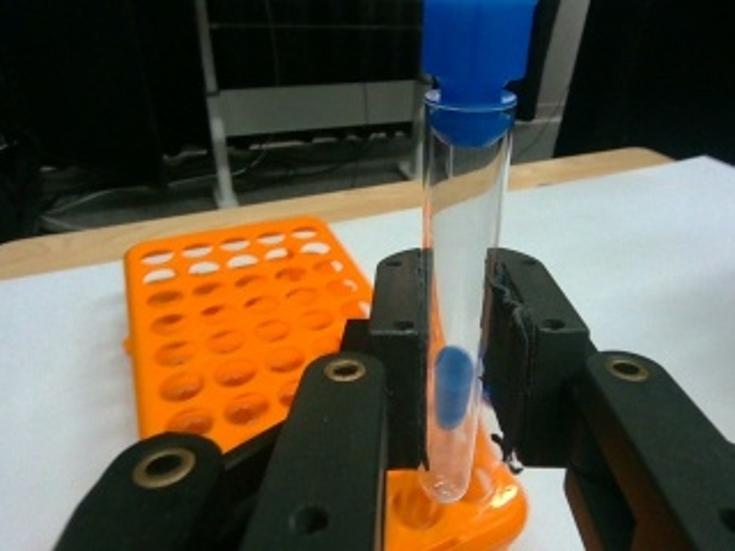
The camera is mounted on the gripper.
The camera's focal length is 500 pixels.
Q1. Let me check the distance from the orange rack at pixel (244,334) to pixel (577,88).
A) 1525 mm
B) 3115 mm
A1. A

Q2. Is the camera closer to pixel (70,74) than to the orange rack at pixel (244,334)?
A) Yes
B) No
A2. B

Q3. i need the depth for pixel (439,299)
A) 79 mm
B) 155 mm
A3. A

Q4. Give the depth of pixel (442,56) relative to the camera.
A) 19 mm
B) 28 mm
C) 61 mm
D) 41 mm
A4. C

Q5. Please compare pixel (485,379) and pixel (380,233) and say which is nearer to the camera.
A) pixel (380,233)
B) pixel (485,379)
A5. B

Q6. Depth estimate for pixel (577,88), please.
A) 863 mm
B) 1466 mm
A6. B

Q7. How far away from the viewer does pixel (81,320) sit?
A) 1456 mm
B) 3061 mm
C) 693 mm
D) 330 mm
A7. D

